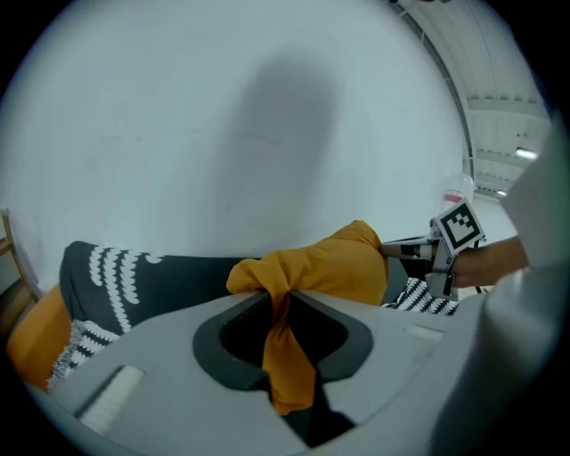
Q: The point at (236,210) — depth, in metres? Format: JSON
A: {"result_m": 0.309}
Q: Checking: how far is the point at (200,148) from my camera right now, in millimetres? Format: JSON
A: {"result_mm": 244}
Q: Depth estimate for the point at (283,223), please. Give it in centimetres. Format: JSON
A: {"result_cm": 35.3}
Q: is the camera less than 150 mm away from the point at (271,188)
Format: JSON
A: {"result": false}
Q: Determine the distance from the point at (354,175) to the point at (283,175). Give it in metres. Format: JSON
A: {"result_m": 0.235}
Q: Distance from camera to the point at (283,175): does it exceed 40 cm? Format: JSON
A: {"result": false}
